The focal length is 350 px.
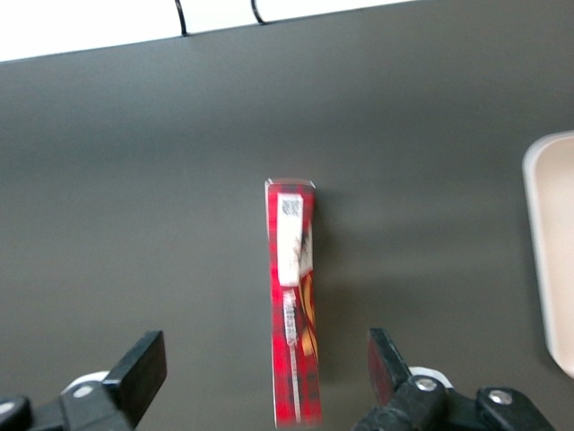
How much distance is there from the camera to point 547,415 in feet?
1.273

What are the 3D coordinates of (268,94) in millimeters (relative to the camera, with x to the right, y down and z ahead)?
(-23, -140, 389)

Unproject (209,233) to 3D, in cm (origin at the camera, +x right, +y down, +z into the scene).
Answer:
(-9.1, 1.5, 39.7)

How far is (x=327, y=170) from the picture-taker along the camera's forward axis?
38.9 centimetres

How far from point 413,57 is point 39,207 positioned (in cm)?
45.9

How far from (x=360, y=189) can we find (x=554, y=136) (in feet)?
0.714

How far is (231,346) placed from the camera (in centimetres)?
40.0

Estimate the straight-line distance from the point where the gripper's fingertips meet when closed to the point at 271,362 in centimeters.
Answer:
26.1

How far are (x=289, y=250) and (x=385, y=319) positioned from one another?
17.0 cm

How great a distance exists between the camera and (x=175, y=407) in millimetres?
404

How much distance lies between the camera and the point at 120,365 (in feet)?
0.389

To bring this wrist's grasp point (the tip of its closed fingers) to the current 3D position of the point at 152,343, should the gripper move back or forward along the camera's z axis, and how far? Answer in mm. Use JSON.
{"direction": "back", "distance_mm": 28}

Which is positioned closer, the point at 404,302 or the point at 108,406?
the point at 108,406

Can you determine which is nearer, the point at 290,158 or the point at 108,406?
the point at 108,406

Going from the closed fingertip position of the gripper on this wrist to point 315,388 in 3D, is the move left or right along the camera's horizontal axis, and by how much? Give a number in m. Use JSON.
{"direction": "right", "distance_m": 0.035}

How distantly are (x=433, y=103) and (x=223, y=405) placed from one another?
41.7cm

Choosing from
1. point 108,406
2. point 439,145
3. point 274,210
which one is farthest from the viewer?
point 439,145

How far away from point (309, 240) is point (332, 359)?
0.486 feet

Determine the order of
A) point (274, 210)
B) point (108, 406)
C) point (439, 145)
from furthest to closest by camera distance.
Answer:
point (439, 145)
point (274, 210)
point (108, 406)

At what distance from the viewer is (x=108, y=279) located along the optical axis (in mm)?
403

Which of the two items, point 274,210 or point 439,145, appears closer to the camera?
point 274,210

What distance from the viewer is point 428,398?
3.78 inches

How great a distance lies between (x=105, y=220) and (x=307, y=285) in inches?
9.88

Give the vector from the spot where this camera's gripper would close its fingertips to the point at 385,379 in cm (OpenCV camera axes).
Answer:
(4.4, 0.1, -4.7)

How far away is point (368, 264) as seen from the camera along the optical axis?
39.1 cm

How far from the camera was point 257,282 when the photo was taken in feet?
1.302

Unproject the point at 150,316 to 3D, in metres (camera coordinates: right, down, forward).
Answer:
(-0.162, 0.112, 0.403)
